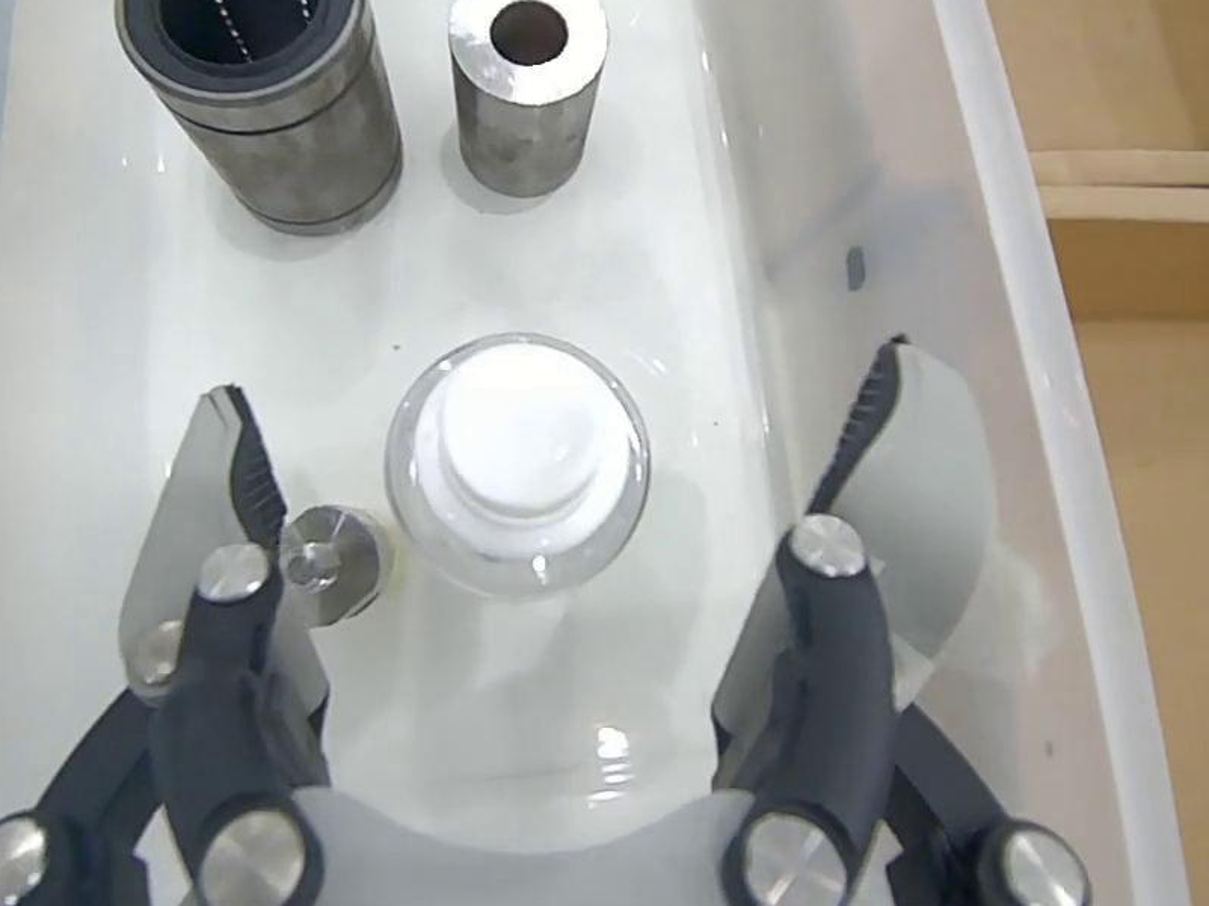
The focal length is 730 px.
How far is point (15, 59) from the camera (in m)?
0.16
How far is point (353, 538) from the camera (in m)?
0.15
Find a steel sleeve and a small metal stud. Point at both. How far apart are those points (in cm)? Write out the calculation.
Steel sleeve: at (524, 89), depth: about 16.9 cm
Small metal stud: at (338, 556), depth: about 14.9 cm
Difference across the image: about 11.1 cm
Depth difference = 16.9 - 14.9 = 2.0 cm
Total distance = sqrt(difference across the image^2 + depth difference^2) = sqrt(11.1^2 + 2.0^2) = 11.3 cm
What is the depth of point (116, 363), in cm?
19.9
